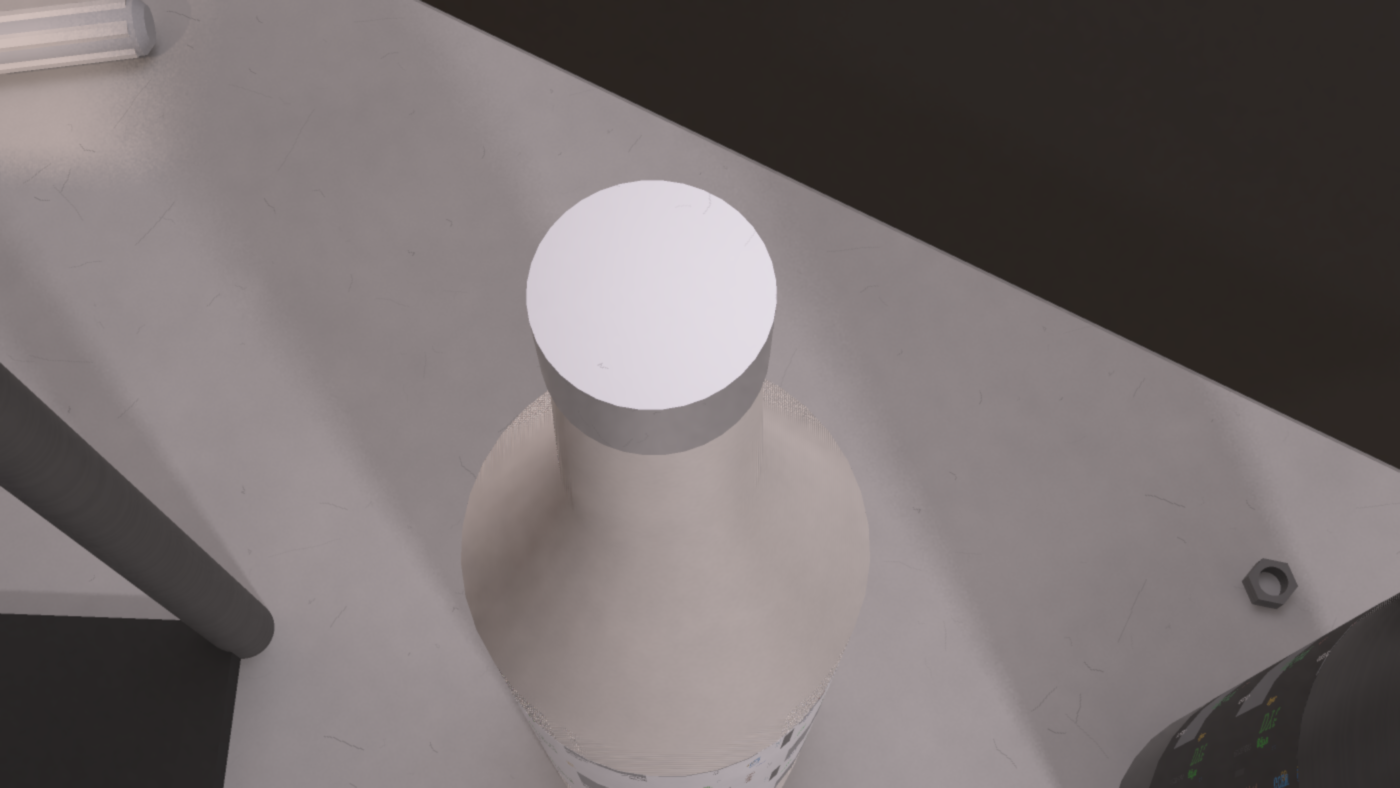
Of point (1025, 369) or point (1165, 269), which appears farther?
point (1165, 269)

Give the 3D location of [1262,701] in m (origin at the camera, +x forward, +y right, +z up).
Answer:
(0.359, 0.124, -0.068)

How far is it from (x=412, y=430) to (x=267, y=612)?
7.0 cm

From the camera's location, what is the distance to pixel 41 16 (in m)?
0.535

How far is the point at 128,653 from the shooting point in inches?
18.59

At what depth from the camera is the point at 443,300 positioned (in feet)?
1.715

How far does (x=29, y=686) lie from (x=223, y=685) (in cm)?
5.6

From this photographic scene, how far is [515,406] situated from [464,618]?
68 mm

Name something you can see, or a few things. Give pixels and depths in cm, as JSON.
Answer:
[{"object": "bottle", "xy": [663, 509], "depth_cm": 22.9}]

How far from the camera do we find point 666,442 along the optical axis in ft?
0.662

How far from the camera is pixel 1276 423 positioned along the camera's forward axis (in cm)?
51.0

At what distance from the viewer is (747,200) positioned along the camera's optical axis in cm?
53.6

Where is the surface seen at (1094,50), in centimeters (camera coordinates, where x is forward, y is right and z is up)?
(82.0, 19.8, 17.2)

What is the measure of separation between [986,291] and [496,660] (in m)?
0.276

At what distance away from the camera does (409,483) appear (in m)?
0.501

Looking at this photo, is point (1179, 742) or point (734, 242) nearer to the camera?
point (734, 242)

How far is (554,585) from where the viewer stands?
0.875 ft

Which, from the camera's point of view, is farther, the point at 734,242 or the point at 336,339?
the point at 336,339
